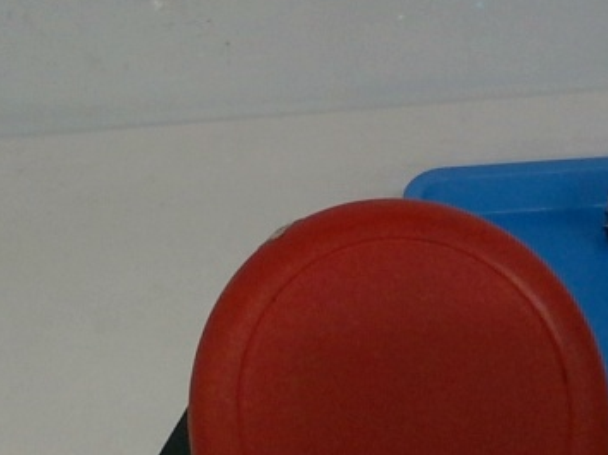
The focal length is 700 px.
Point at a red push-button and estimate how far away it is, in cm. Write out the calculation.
Location: (399, 385)
Edges: (191, 382), (607, 382)
Span in pixels = 607 − 191 = 416 px
Real span ≈ 3.9 cm
Depth = focal length × real span / span in pixels = 700 × 3.9 / 416 = 6.6 cm
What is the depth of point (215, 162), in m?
0.588
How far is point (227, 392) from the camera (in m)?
0.062
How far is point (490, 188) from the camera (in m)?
0.507
